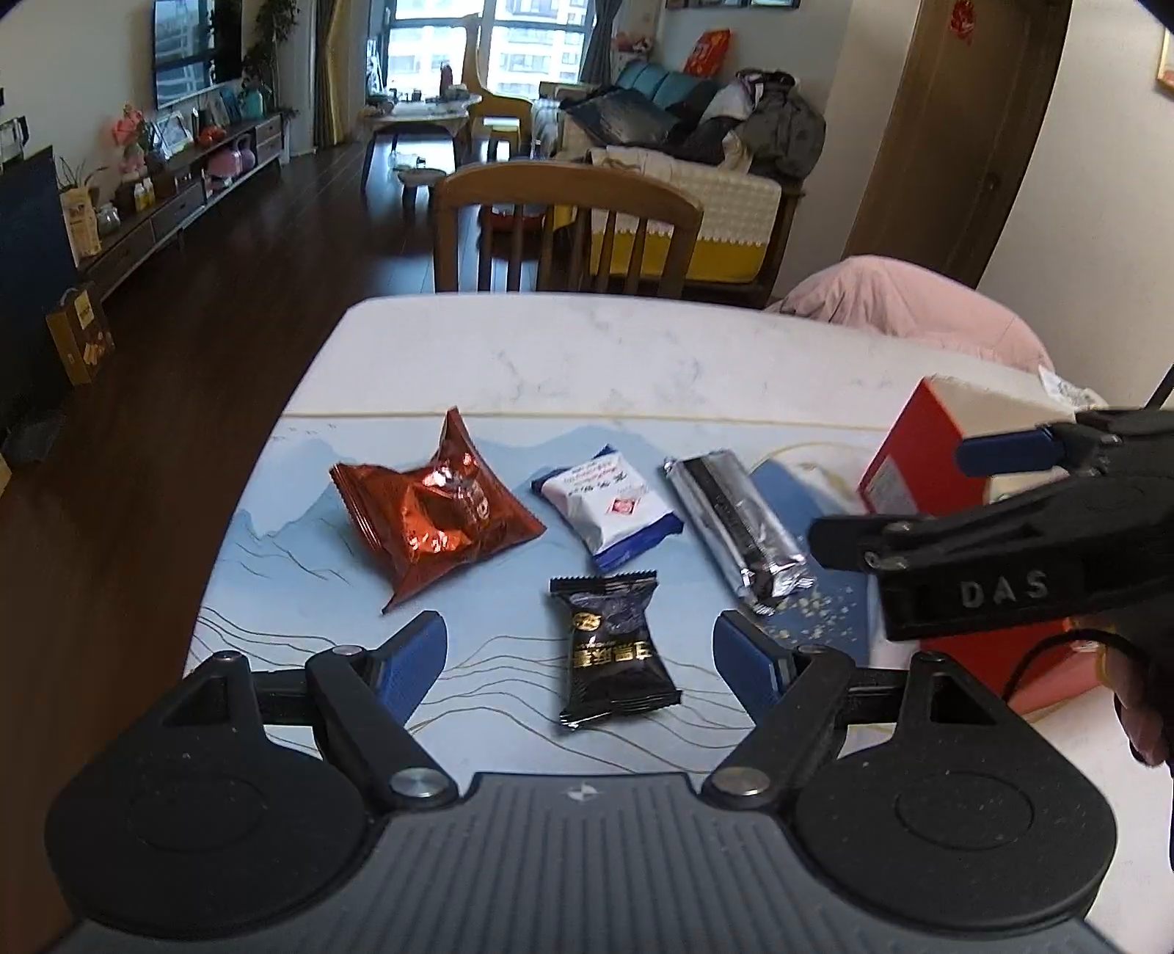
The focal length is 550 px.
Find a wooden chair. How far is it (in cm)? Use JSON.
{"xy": [568, 183], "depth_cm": 80.4}
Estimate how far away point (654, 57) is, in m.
3.229
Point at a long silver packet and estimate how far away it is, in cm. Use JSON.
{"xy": [737, 525], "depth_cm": 31.7}
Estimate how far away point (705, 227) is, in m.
1.777
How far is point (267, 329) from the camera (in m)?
1.688
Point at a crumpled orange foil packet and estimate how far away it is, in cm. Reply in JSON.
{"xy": [441, 514], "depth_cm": 27.0}
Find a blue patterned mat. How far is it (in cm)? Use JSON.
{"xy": [293, 572], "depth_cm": 27.7}
